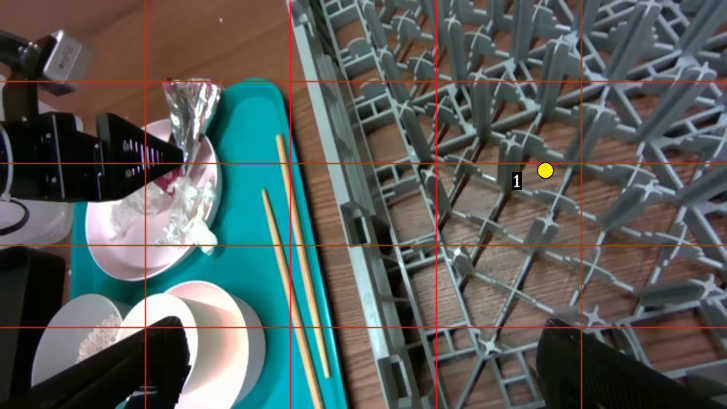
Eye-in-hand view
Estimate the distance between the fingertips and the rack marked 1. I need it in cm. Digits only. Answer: 25.7
